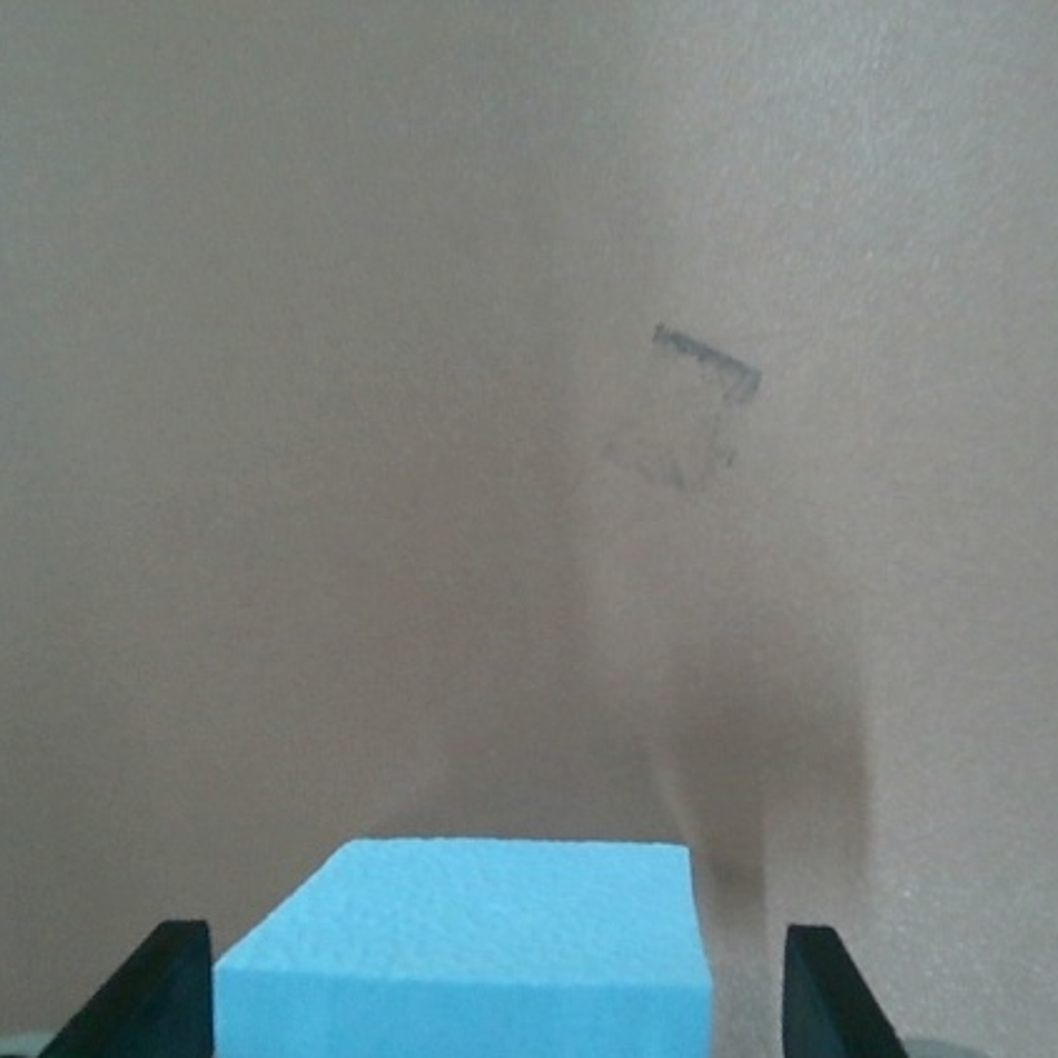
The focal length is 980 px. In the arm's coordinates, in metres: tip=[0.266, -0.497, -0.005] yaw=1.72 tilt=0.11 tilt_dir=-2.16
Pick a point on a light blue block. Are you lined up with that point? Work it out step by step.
Light blue block: at (465, 1021)
Where the gripper would land: (498, 979)
Offset right in the picture: about 0.006 m, ignoring height (the point only appears left of the landing spot because of the viewpoint)
Offset up in the picture: about 0.017 m, ignoring height (the point only appears below the landing spot because of the viewpoint)
Picture right, in the arm's axes = (cos(yaw), sin(yaw)) = (cos(1.72), sin(1.72)) = (-0.149, 0.989)
Picture up, in the arm's axes = (-sin(yaw), cos(yaw)) = (-0.989, -0.149)
Move = offset right * picture right + offset up * picture up = 0.006 * (-0.149, 0.989) + 0.017 * (-0.989, -0.149) = (-0.018, 0.003) m
New position = tip + move = (0.266, -0.497) + (-0.018, 0.003) = (0.248, -0.494) m
Length of the move = sqrt((-0.018)^2 + 0.003^2) = 0.018 m
Lined up (within 0.02 m)? 0.018 < 0.02, so yes
